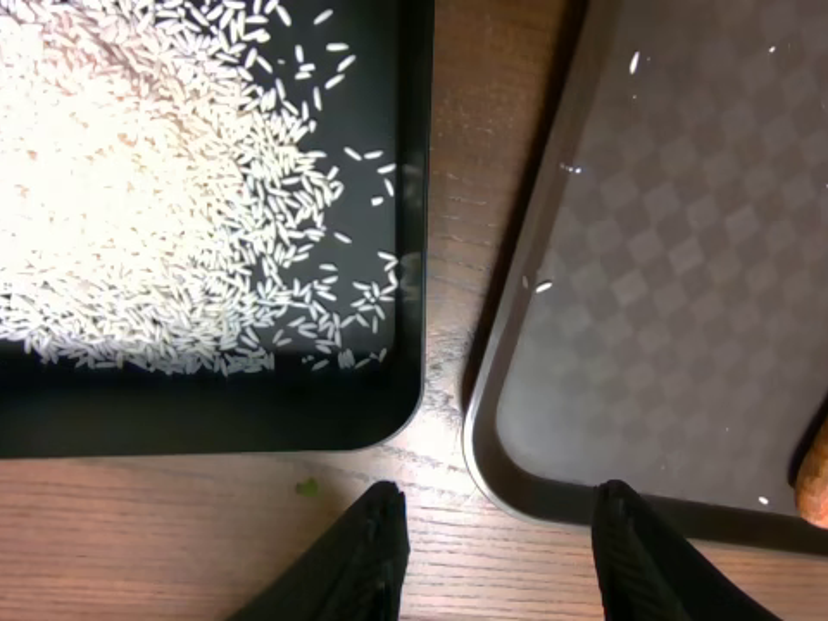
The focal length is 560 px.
Query: What's the lateral misalignment of the black tray at pixel 25,407 relative to the jaws?
(A) left by 16.2 cm
(B) right by 16.2 cm
Result: (A) left by 16.2 cm
Query: By how much should the gripper move forward to bring its tips level with the black tray at pixel 25,407?
(A) 8.7 cm
(B) 16.4 cm
(C) 4.6 cm
(D) 31.1 cm
Result: (A) 8.7 cm
